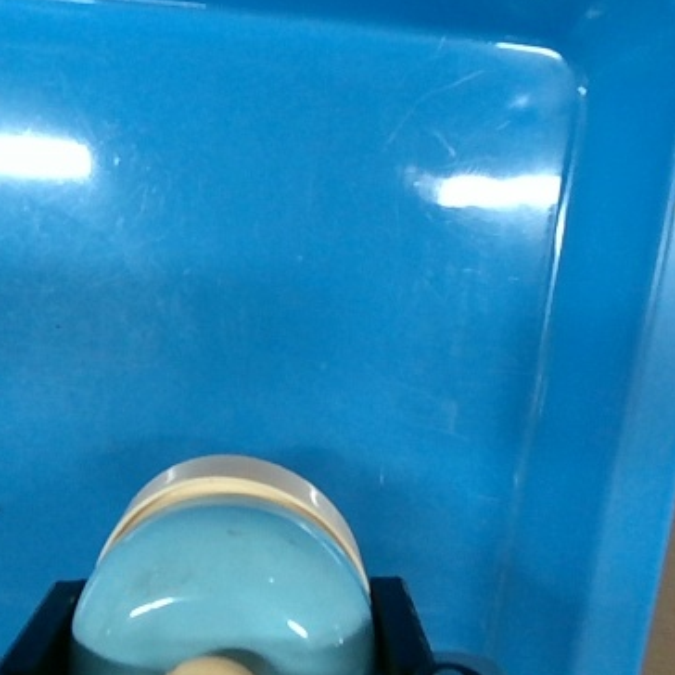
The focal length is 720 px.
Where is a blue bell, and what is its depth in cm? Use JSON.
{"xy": [223, 614], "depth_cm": 11.6}
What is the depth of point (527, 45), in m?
0.161
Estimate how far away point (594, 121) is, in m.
0.159
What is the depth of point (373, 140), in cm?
16.6
